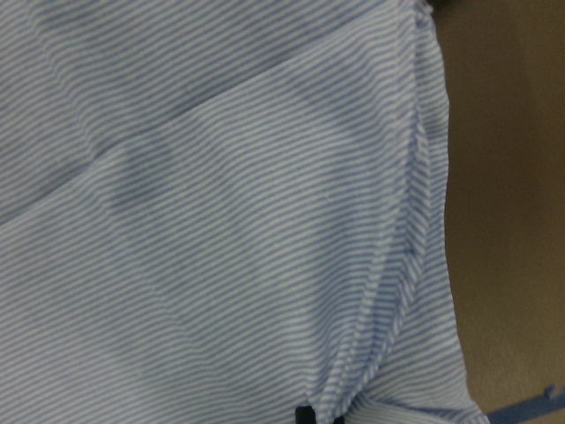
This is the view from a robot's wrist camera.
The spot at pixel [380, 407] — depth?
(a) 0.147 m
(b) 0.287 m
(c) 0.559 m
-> (a) 0.147 m
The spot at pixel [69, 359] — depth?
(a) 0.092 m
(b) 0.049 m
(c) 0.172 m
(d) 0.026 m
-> (c) 0.172 m
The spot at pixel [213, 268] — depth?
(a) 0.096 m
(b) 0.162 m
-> (b) 0.162 m
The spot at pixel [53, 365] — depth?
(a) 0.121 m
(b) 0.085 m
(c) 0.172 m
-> (c) 0.172 m
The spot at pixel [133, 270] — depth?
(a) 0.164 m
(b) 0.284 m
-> (a) 0.164 m
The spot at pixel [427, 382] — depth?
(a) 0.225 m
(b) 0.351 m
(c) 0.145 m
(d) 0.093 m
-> (c) 0.145 m
